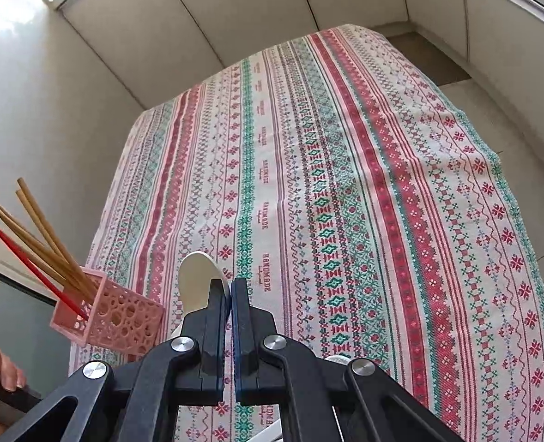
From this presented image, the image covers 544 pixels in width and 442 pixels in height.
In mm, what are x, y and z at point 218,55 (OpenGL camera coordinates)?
(-188, 644, -950)

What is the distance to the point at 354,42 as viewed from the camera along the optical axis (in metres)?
0.458

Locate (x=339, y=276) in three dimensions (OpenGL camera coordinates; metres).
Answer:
(0.066, -0.054, -0.269)

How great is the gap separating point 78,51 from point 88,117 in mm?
300

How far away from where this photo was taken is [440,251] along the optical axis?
0.790 feet

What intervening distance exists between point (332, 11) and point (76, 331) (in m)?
1.179

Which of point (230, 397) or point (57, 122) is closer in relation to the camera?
point (230, 397)

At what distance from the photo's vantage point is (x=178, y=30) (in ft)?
2.722

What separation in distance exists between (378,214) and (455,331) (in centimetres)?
14.4

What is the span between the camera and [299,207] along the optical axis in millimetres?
317

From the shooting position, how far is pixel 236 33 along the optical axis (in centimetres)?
88.3

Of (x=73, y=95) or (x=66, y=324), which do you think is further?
(x=73, y=95)

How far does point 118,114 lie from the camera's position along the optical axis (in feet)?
3.006

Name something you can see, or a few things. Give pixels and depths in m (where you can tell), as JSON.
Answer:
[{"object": "white spoon", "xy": [198, 277]}, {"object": "pink holder", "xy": [113, 314], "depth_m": 0.237}, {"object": "table", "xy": [330, 181], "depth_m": 0.328}, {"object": "red spoon", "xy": [25, 259]}, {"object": "chopsticks", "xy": [48, 236], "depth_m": 0.221}]

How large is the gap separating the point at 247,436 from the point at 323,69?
1.763 feet

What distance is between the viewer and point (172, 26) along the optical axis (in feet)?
2.663

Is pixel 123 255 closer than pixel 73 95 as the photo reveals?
Yes

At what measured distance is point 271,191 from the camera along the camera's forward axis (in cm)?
35.6
